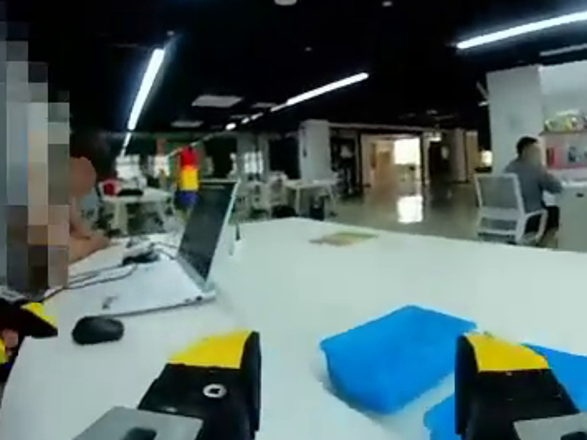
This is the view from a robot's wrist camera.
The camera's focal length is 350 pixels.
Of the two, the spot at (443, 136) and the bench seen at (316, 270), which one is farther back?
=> spot at (443, 136)
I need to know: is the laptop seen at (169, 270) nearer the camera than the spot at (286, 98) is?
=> yes
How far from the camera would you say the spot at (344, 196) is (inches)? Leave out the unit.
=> 194.2
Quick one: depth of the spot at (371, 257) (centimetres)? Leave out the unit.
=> 100.2
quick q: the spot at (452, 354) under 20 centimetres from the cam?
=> no
